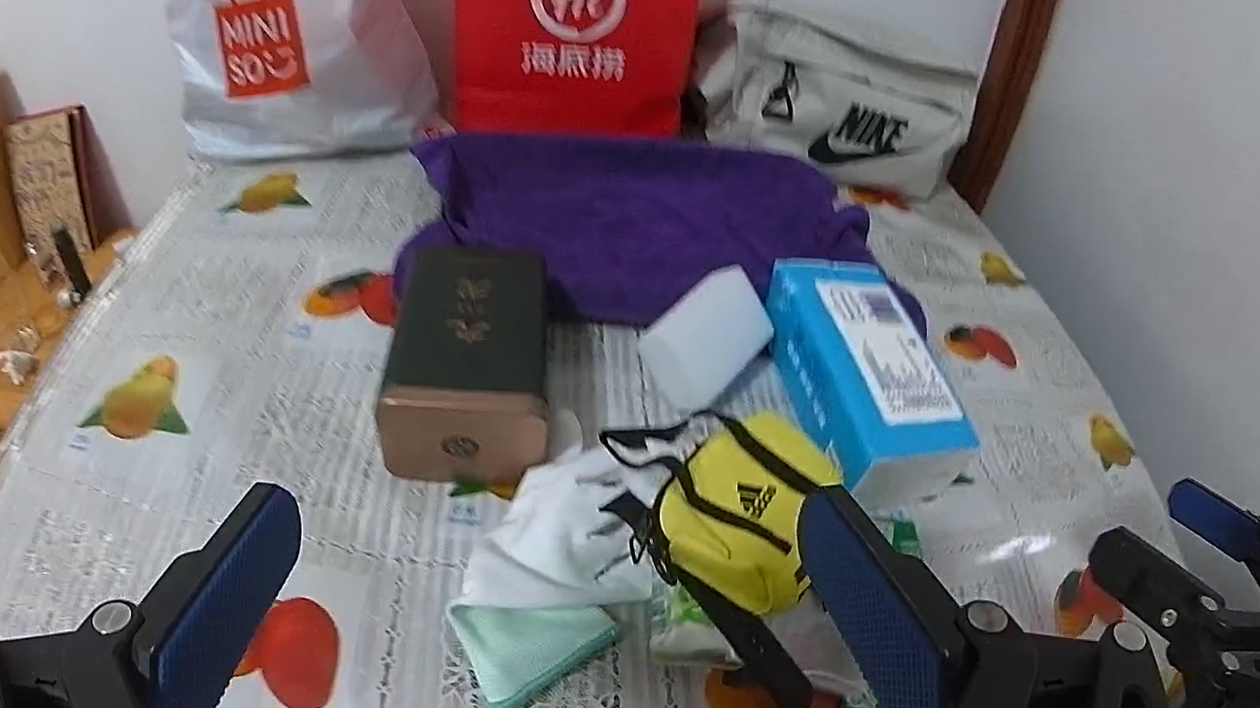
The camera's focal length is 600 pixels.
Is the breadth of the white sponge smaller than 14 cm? Yep.
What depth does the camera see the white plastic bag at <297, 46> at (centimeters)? About 42.6 cm.
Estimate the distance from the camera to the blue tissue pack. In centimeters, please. About 29.0 cm.
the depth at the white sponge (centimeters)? About 33.6 cm.
